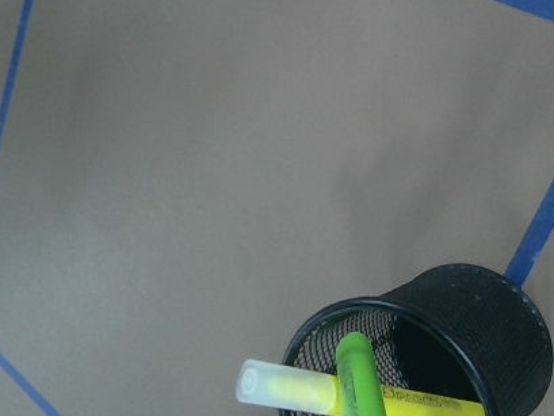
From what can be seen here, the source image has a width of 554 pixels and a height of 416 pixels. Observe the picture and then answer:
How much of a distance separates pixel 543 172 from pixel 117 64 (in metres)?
0.288

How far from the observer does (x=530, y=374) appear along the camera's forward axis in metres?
0.251

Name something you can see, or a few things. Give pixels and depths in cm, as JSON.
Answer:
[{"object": "cup", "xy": [504, 332], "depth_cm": 24.9}, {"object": "green pen", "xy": [363, 412], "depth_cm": 20.2}, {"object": "yellow highlighter", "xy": [424, 409], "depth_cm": 24.8}]

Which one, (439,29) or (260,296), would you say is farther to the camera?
(260,296)

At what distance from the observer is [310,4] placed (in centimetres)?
33.7

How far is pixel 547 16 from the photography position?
26.6 cm

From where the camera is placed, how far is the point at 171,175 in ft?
1.342

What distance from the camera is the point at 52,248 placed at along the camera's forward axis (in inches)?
19.21

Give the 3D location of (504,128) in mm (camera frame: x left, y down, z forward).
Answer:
(-106, -37, 281)

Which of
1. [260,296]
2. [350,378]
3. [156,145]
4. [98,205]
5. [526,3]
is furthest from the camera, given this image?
[98,205]

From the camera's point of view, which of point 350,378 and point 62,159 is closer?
point 350,378

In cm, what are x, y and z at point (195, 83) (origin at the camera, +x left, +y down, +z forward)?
(5.0, -7.7, 39.0)

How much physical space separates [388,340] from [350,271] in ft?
0.167

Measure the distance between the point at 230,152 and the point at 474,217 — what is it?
0.153 meters

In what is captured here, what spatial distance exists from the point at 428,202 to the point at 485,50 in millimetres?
78

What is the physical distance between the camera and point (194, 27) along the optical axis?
0.387 m

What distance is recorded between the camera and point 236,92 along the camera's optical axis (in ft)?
1.221

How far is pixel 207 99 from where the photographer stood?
385 millimetres
